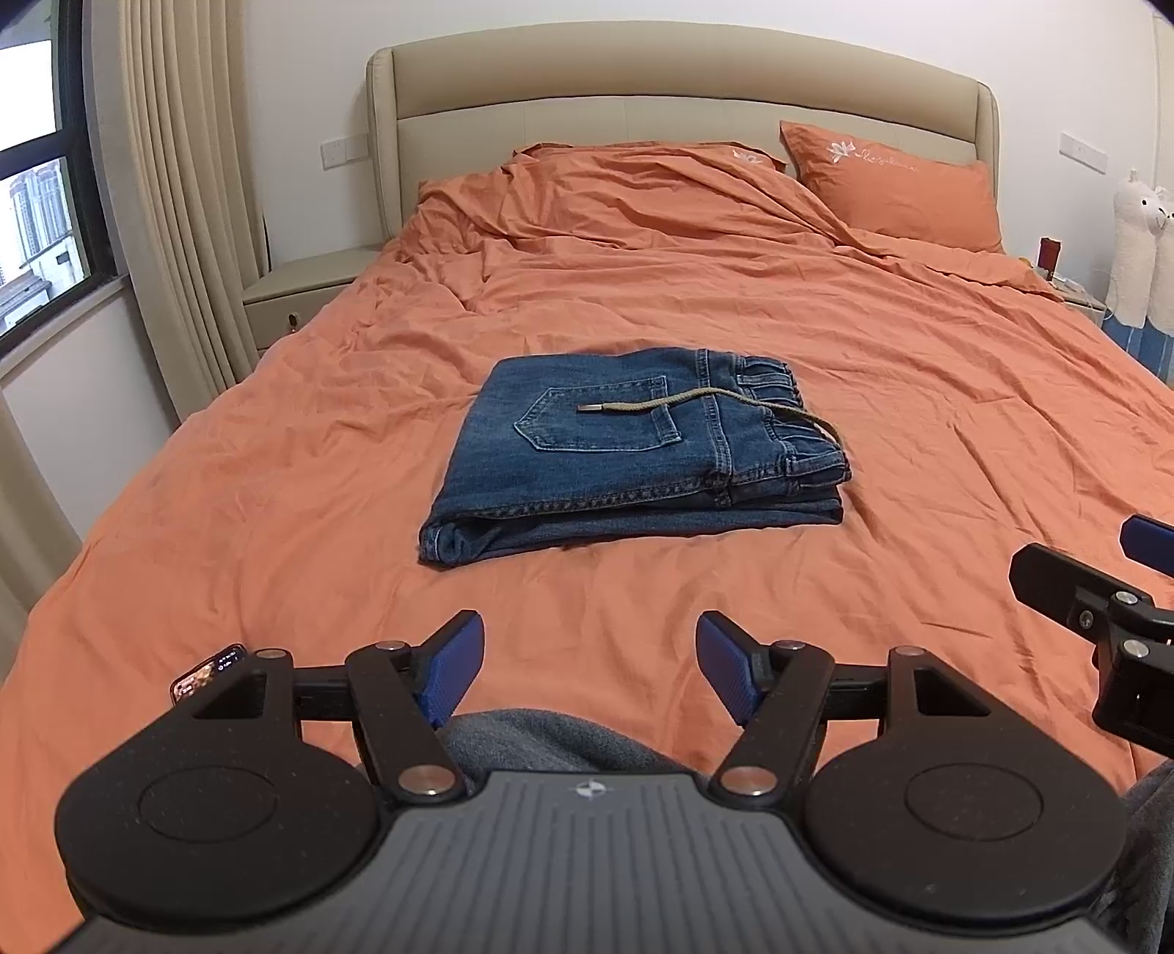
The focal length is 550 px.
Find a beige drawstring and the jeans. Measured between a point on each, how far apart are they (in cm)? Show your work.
Beige drawstring: pixel (698, 392), depth ~ 49.6 cm
Jeans: pixel (540, 472), depth ~ 41.3 cm
Offset in the image plane ~ 16.1 cm
Depth offset = 49.6 - 41.3 = 8.3 cm
Straight-line distance = sqrt(offset in the image plane**2 + depth offset**2) = sqrt(16.1**2 + 8.3**2) = 18.1 cm
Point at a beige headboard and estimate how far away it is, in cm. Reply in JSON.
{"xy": [450, 104], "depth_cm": 126.5}
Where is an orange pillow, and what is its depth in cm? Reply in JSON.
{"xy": [886, 190], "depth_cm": 113.0}
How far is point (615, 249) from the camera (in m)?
0.990
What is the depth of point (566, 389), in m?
0.535
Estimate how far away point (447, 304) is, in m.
0.814
